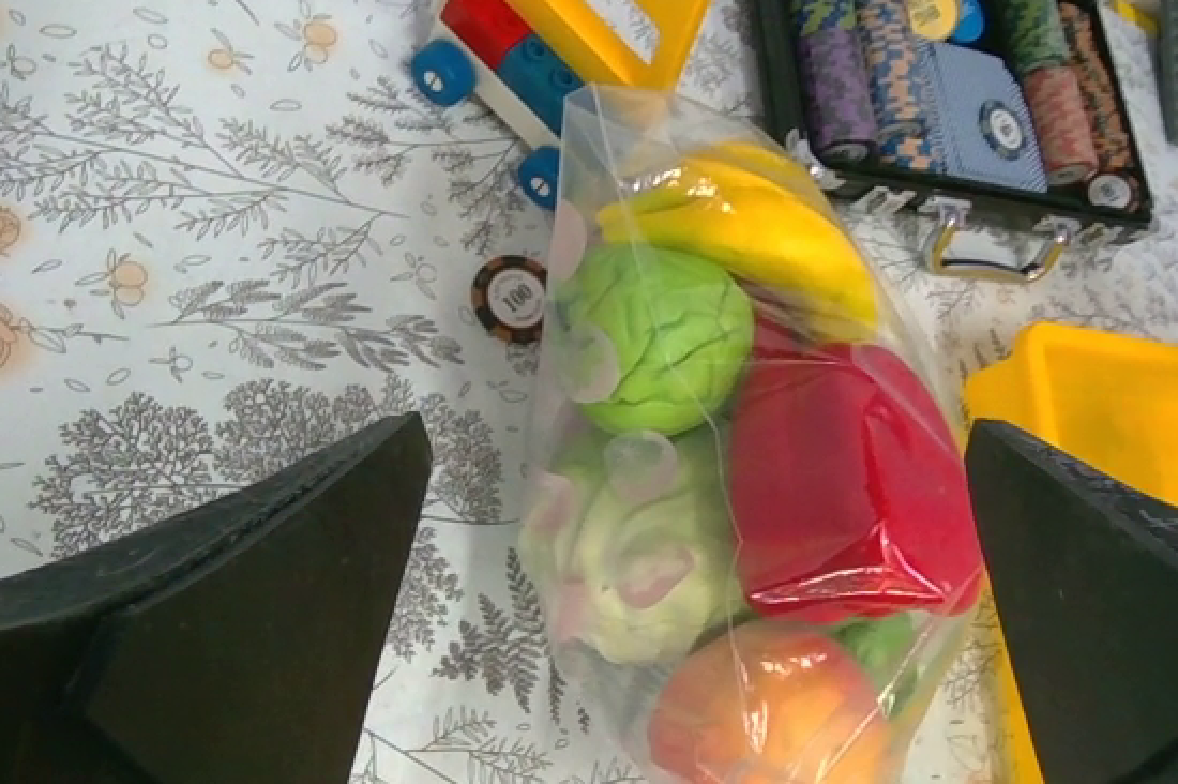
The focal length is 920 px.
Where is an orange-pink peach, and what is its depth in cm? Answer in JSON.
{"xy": [769, 729], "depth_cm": 25.8}
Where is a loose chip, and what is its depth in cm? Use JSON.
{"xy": [508, 294], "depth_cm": 39.6}
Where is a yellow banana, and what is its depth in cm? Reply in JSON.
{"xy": [737, 215], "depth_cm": 30.8}
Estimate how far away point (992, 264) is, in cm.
55.6
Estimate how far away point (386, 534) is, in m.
0.130
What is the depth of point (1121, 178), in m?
0.621
